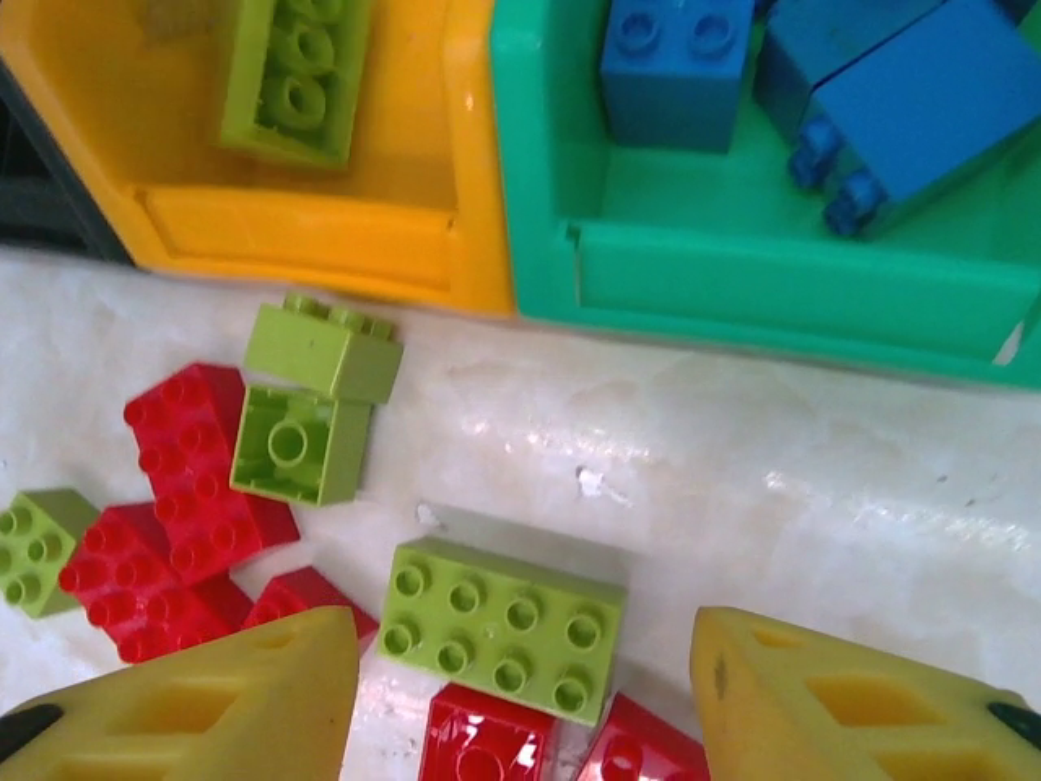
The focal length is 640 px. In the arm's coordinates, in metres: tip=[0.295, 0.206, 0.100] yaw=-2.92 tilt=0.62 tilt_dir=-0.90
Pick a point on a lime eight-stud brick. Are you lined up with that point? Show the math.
Lime eight-stud brick: pixel (522, 633)
Spot straight below the gripper: (617, 554)
Offset right in the picture ≈ -0.020 m
Offset up in the picture ≈ -0.017 m
Picture right, in the arm's axes = (cos(yaw), sin(yaw)) = (cos(-2.92), sin(-2.92)) = (-0.976, -0.220)
Picture up, in the arm's axes = (-sin(yaw), cos(yaw)) = (0.220, -0.976)
Move = offset right * picture right + offset up * picture up = -0.020 * (-0.976, -0.220) + (-0.017) * (0.220, -0.976) = (0.016, 0.021) m
Target = tip + move = (0.295, 0.206) + (0.016, 0.021) = (0.311, 0.227) m
Distance to move = sqrt(0.016^2 + 0.021^2) = 0.026 m
Lined up (within 0.02 m)? 0.026 >= 0.02, so no
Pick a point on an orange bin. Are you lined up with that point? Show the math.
Orange bin: pixel (407, 226)
Spot straight below the gripper: (617, 554)
Offset right in the picture ≈ -0.043 m
Offset up in the picture ≈ 0.083 m
Picture right, in the arm's axes = (cos(yaw), sin(yaw)) = (cos(-2.92), sin(-2.92)) = (-0.976, -0.220)
Picture up, in the arm's axes = (-sin(yaw), cos(yaw)) = (0.220, -0.976)
Move = offset right * picture right + offset up * picture up = -0.043 * (-0.976, -0.220) + 0.083 * (0.220, -0.976) = (0.060, -0.072) m
Target = tip + move = (0.295, 0.206) + (0.060, -0.072) = (0.355, 0.134) m
Distance to move = sqrt(0.060^2 + (-0.072)^2) = 0.094 m
Lined up (within 0.02 m)? 0.094 >= 0.02, so no
